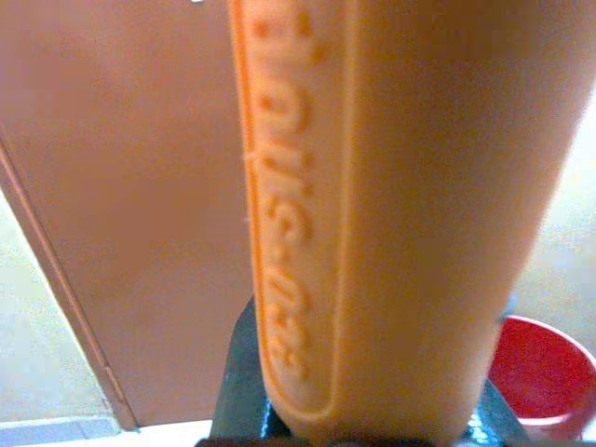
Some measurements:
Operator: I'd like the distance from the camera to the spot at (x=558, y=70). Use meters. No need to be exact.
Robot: Somewhere near 0.05 meters.
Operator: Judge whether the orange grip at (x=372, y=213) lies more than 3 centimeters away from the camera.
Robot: yes
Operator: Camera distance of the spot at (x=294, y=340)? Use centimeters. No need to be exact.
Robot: Approximately 7 centimeters.
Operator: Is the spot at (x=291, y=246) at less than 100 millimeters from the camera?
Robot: yes
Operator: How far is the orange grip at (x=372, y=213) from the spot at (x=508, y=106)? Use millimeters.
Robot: About 22 millimeters.
